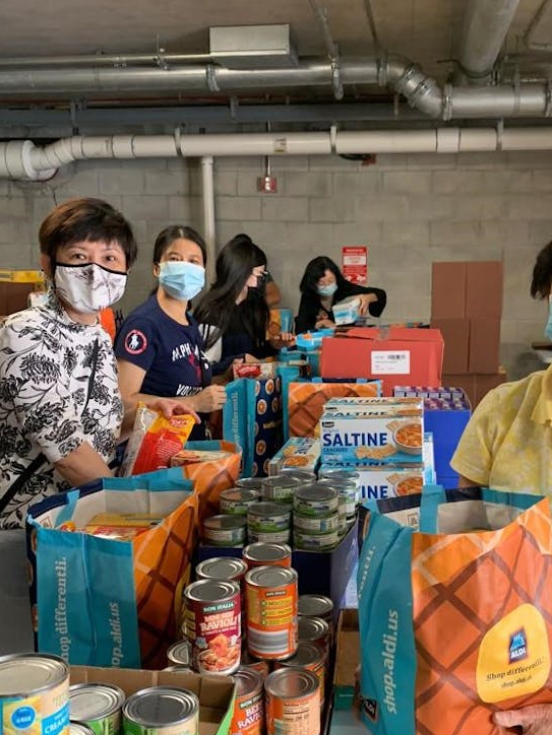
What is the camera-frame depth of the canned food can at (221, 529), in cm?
136.4
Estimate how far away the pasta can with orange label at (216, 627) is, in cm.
98.8
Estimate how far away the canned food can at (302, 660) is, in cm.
108.8
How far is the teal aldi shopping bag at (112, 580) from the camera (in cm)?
118.9
